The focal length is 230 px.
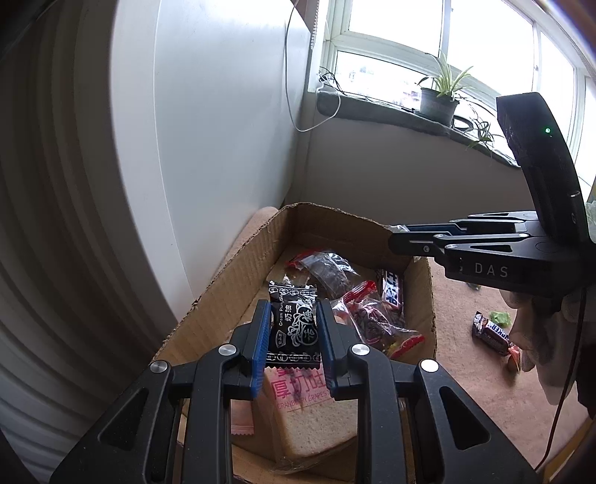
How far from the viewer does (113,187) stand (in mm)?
93

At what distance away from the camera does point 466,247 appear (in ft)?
0.312

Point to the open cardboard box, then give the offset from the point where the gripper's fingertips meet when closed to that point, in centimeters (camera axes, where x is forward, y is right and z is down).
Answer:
(238, 276), offset (6.5, -4.8, -1.0)

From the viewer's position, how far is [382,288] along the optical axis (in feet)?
0.747

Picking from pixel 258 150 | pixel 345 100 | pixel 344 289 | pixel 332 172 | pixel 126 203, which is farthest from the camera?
pixel 332 172

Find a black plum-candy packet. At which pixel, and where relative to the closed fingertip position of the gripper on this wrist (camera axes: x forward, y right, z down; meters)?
[293,328], offset (-0.018, 0.000, 0.006)

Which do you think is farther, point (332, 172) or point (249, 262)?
point (332, 172)

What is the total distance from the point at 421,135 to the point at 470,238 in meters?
0.659

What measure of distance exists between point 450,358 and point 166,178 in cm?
31.7

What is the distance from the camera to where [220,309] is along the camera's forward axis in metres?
0.173

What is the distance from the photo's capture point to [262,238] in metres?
0.227

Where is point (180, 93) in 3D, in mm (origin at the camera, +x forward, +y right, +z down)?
(121, -81, -110)

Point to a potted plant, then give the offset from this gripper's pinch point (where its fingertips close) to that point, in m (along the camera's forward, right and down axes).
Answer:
[440,104], offset (0.410, 0.492, -0.514)

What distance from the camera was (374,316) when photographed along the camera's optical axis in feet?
0.583

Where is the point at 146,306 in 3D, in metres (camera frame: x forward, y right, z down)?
(0.174, -0.136, 0.054)

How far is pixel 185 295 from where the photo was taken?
187 millimetres

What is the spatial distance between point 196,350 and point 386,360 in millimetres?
136

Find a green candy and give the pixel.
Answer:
(499, 318)

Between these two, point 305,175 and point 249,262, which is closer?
point 249,262

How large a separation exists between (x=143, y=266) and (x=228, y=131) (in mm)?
169

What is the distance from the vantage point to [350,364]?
0.241ft
